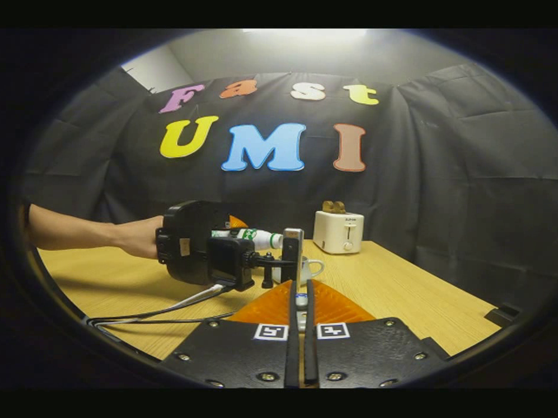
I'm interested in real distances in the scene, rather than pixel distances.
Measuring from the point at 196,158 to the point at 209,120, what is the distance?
0.24 metres

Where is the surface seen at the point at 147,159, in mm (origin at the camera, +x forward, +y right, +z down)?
(667, -678, -306)

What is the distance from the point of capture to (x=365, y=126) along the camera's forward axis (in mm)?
728

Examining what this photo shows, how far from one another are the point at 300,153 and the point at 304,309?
0.75 m

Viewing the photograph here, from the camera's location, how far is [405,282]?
0.30 m

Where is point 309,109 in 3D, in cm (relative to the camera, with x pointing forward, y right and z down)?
(74.8, 14.5, -58.2)

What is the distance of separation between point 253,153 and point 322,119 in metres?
0.39

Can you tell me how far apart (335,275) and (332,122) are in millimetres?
766

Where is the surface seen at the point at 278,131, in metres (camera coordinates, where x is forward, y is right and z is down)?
(0.756, -0.009, -0.409)

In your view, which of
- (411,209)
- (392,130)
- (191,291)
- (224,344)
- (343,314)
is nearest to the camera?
(224,344)

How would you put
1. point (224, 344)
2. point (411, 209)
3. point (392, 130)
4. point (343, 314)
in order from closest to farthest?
point (224, 344) → point (343, 314) → point (411, 209) → point (392, 130)

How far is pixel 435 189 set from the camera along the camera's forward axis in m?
0.47

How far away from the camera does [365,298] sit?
0.26 m

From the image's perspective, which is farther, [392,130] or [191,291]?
[392,130]

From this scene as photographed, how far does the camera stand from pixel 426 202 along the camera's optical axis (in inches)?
20.38

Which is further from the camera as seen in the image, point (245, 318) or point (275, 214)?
point (275, 214)

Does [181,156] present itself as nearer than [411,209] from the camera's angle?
No

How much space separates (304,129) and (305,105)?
7.25 inches

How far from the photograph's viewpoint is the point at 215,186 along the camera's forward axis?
0.78 meters

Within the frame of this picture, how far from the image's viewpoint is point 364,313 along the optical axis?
75 millimetres

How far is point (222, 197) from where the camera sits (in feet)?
2.55

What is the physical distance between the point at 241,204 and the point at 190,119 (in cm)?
63.6

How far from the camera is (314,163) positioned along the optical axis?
75.4 cm
